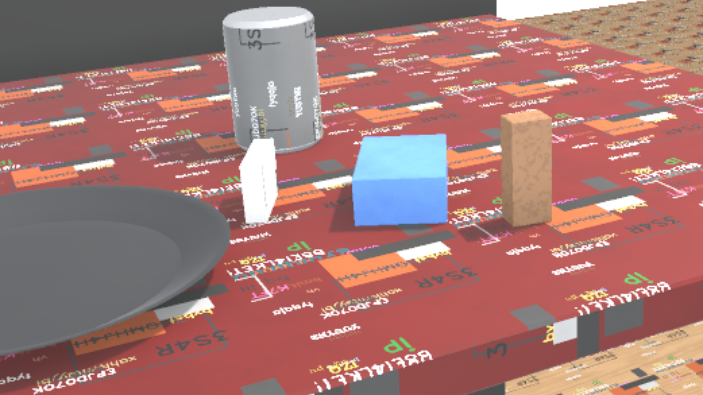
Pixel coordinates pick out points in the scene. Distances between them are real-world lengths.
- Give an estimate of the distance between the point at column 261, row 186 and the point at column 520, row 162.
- 7 inches
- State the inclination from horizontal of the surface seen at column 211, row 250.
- 27 degrees
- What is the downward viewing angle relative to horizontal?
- 20 degrees
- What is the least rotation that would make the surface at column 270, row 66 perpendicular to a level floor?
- 0 degrees
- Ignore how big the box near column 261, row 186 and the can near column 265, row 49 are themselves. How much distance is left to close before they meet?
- 4 inches
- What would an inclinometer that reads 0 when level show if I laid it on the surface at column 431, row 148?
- 0 degrees
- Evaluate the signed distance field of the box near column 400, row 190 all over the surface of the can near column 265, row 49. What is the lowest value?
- 4 inches
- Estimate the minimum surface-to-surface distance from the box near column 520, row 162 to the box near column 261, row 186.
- 6 inches
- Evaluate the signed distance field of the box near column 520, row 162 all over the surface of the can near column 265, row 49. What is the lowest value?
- 9 inches
